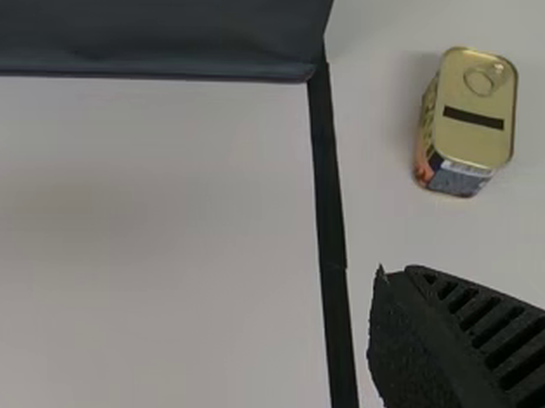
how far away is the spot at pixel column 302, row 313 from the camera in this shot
18.2 in
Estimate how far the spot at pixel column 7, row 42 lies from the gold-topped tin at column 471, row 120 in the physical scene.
13.4 in
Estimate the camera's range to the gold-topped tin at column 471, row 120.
19.4 in
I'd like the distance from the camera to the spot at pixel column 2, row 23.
18.8 in
